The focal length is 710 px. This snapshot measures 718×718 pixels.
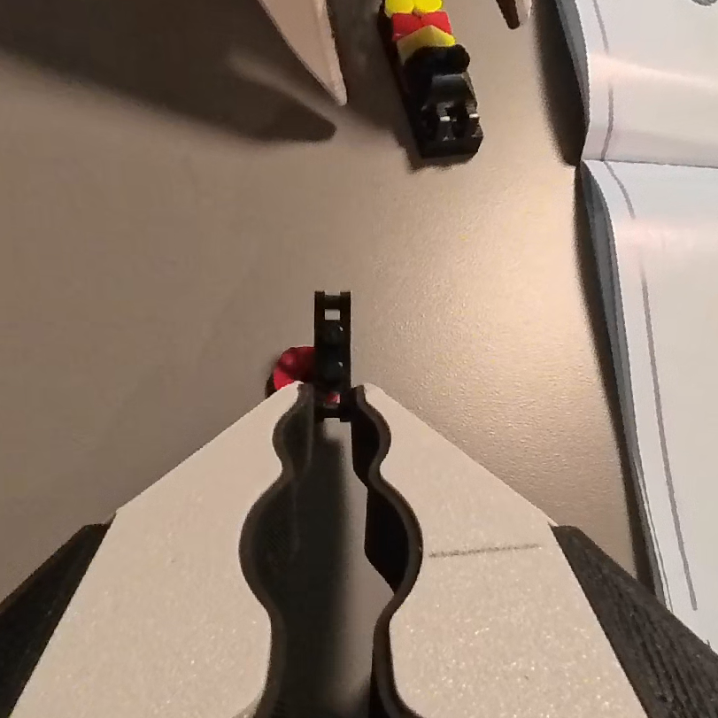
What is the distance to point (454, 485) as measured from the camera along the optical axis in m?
0.103

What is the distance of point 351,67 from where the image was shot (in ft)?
0.692

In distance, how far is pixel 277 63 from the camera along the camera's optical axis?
20.8 cm

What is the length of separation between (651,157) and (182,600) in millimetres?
182

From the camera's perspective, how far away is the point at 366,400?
0.416ft

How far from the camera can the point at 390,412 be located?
0.401 ft

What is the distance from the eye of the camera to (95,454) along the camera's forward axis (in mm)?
149

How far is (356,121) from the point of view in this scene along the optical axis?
0.203m

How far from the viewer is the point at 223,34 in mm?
209

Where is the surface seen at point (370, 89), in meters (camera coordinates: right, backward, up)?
(0.002, -0.208, 0.071)

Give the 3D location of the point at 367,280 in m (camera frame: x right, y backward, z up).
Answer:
(0.001, -0.180, 0.017)
